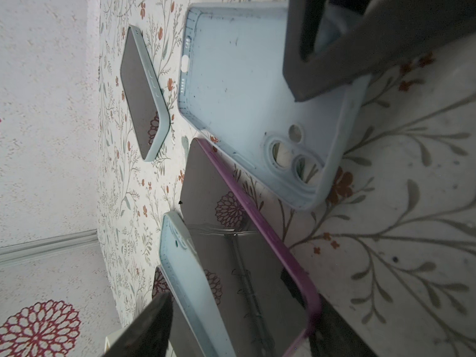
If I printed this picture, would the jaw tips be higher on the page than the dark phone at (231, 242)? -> no
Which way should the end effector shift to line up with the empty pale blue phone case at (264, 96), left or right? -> right
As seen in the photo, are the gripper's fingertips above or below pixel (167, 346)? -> above
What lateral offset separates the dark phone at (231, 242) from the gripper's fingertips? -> 0.3 in to the left
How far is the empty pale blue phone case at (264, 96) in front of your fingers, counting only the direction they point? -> about 2.4 in
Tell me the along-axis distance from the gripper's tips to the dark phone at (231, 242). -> about 1.9 in
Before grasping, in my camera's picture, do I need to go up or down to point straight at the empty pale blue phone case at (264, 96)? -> up
